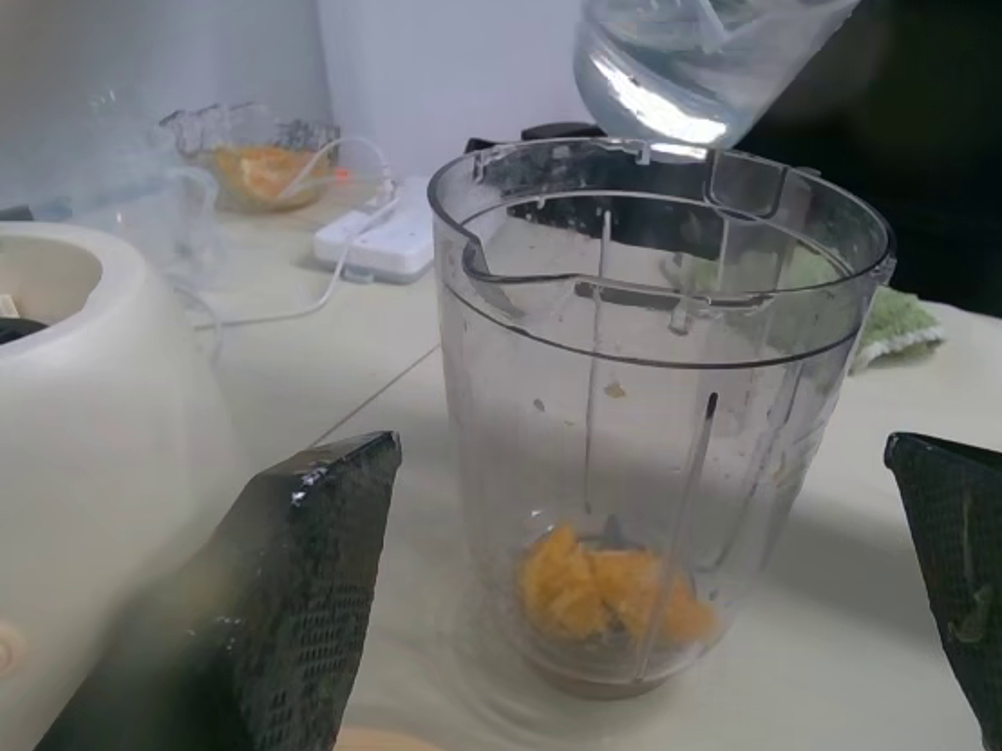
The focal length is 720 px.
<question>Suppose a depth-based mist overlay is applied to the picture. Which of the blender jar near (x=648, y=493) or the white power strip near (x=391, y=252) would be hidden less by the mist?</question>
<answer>the blender jar</answer>
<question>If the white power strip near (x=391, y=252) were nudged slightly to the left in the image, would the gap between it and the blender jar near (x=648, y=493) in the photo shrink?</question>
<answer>no</answer>
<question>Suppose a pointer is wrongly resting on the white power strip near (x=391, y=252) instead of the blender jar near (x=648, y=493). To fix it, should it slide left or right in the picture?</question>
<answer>right</answer>
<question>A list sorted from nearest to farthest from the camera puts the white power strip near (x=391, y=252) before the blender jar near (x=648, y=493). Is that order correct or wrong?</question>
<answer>wrong</answer>
